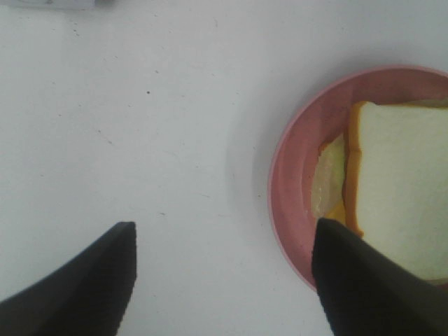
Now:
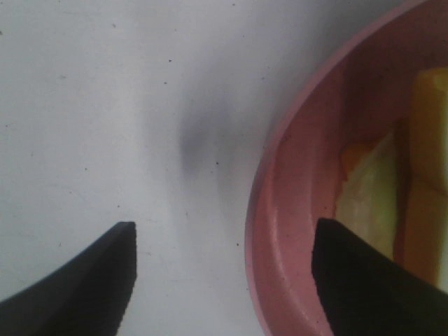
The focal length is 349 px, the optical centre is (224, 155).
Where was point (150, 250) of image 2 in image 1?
[210, 195]
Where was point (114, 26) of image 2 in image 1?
[213, 74]
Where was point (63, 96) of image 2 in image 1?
[181, 105]
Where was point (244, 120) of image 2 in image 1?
[270, 125]
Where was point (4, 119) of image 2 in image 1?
[149, 113]
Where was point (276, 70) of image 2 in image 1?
[288, 102]
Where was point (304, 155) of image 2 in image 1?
[300, 146]
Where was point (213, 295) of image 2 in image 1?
[242, 228]
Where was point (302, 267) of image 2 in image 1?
[295, 210]
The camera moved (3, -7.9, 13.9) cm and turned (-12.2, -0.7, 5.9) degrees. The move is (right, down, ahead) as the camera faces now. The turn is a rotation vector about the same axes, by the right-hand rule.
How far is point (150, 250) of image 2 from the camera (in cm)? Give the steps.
Same point in image 1: (210, 195)
Lens distortion: small
With the camera's turn undone = (210, 195) rotated by (12.2, 0.7, -5.9) degrees = (215, 122)
Disparity in y = 122 - 250 = -128 px
Pixels from centre = 122 - 155 = -33 px
Depth = (focal length · move down - pixels from centre · move ahead) / disparity = (349 · (-7.9) - (-33) · 13.9) / (-128) = (-2757.1 - (-458.7)) / (-128) = -2298.4 / (-128) = 18.0 cm
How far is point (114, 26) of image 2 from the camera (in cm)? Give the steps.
Same point in image 1: (213, 74)
Lens distortion: small
With the camera's turn undone = (213, 74) rotated by (12.2, 0.7, -5.9) degrees = (204, -8)
Disparity in x = 204 - 114 = 90 px
Pixels from centre = 204 - 224 = -20 px
Depth = (focal length · move right - pixels from centre · move ahead) / disparity = (349 · 3 - (-20) · 13.9) / 90 = (1047 - (-278)) / 90 = 1325 / 90 = 14.7 cm
